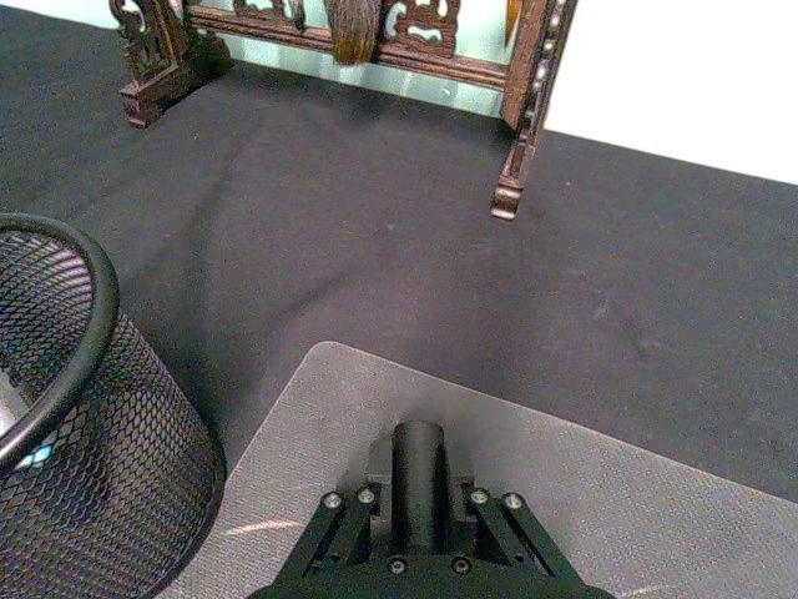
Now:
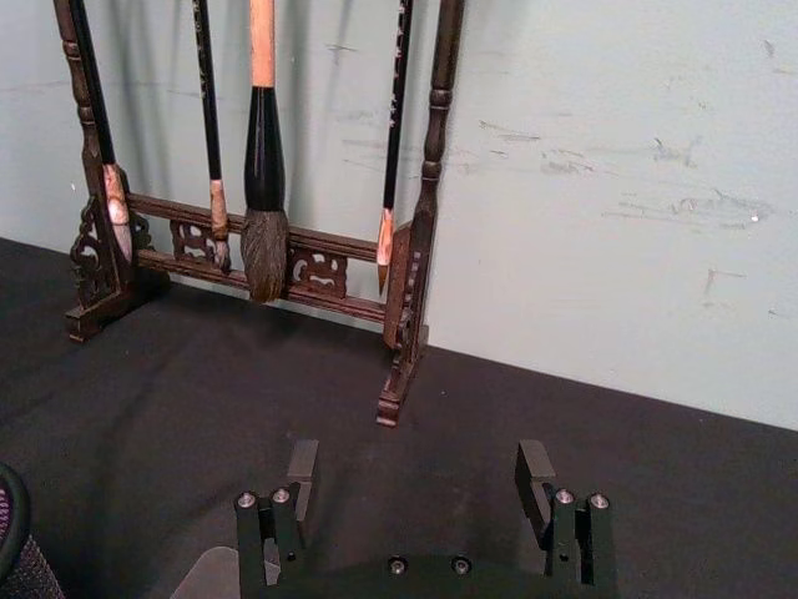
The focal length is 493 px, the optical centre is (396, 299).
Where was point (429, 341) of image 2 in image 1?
[547, 124]
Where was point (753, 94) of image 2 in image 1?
out of view
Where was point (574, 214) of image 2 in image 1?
out of view
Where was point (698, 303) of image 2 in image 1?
out of view
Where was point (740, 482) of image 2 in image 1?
out of view
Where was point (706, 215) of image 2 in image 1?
out of view
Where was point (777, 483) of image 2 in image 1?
out of view
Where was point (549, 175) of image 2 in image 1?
out of view
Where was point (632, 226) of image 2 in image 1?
out of view
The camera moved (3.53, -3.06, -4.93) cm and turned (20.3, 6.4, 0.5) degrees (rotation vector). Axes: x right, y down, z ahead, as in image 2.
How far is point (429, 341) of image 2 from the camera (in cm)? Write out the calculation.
Same point in image 1: (547, 124)
Lens distortion: small
Without the rotation = (547, 124) rotated by (-20.3, -6.4, -0.5) degrees = (481, 307)
Shift in x = 481 - 429 = 52 px
Pixels from centre = 481 - 396 = 85 px
Depth = (focal length * move right - pixels from centre * move ahead) / shift = (493 * 3.53 - 85 * (-4.93)) / 52 = (1740.29 - (-419.05)) / 52 = 2159.34 / 52 = 41.5 cm
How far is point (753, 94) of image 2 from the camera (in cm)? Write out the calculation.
Same point in image 1: out of view, so can't triangulate
Depth by eye ≈ 27.0 cm
